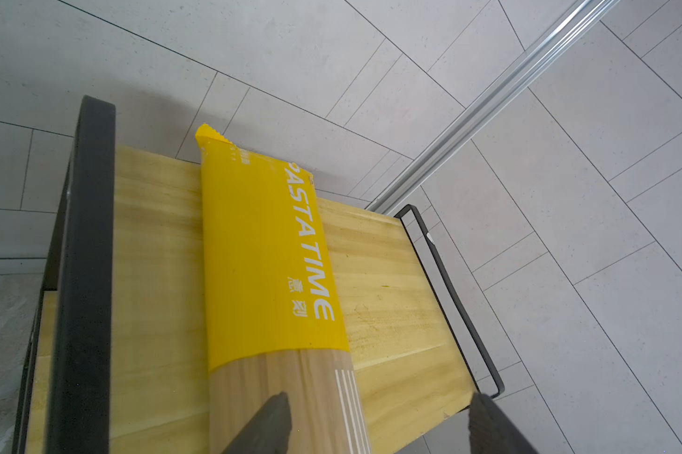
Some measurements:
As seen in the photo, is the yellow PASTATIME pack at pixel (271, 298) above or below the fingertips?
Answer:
Above.
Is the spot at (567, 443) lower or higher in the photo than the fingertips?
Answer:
Lower.
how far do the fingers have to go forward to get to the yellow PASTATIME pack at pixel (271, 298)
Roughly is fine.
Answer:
6 cm.
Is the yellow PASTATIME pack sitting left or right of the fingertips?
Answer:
Left.
